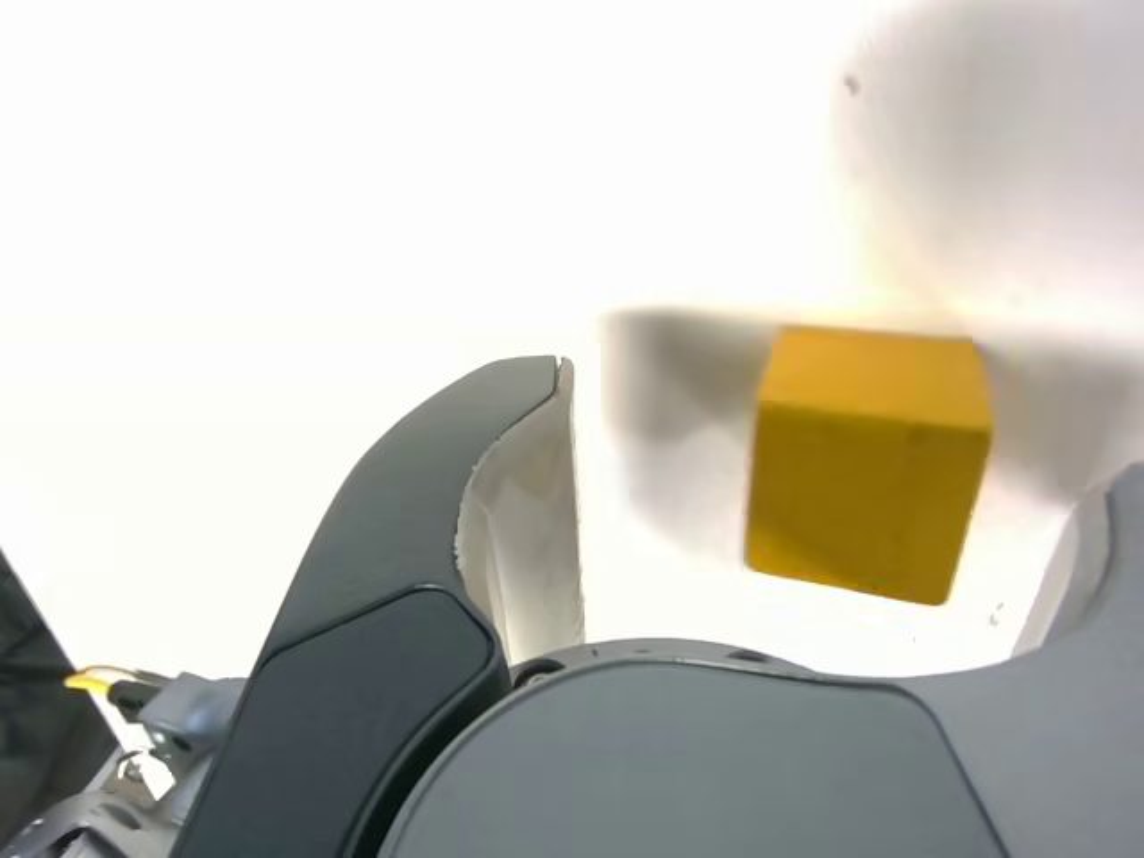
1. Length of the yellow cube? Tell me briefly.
Probably 52 mm.
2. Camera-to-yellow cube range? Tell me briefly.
It's roughly 121 mm from the lens.
